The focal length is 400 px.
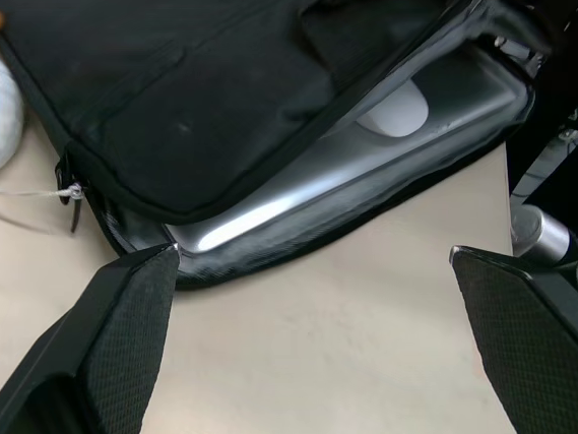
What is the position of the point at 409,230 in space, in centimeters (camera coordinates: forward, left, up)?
(27.3, -8.1, -0.9)

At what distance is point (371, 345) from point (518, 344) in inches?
5.98

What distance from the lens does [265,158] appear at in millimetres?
217

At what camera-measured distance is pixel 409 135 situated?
0.28 m

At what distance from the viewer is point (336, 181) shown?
25.1 centimetres

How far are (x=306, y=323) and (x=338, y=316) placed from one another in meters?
0.02

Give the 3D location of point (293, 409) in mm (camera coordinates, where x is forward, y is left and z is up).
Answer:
(195, -2, -94)

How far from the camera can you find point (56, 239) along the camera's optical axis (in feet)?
0.73

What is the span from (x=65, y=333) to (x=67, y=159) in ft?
0.58

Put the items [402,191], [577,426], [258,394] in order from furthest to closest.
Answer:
[402,191] → [258,394] → [577,426]

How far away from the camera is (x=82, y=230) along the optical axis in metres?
0.23

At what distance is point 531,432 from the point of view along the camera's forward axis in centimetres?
7.2

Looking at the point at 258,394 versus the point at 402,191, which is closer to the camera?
the point at 258,394

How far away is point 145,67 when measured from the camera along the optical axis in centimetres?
24.1

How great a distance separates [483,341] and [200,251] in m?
0.15

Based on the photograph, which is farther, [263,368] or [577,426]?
[263,368]

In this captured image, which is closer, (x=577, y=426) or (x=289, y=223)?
(x=577, y=426)

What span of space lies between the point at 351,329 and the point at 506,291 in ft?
0.50

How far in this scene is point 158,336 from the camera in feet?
0.28

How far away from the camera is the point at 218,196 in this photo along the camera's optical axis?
204 millimetres

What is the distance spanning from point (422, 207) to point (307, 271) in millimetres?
104

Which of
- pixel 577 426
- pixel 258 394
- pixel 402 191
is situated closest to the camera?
pixel 577 426

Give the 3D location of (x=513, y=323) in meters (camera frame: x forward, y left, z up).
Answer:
(0.078, -0.043, -0.021)
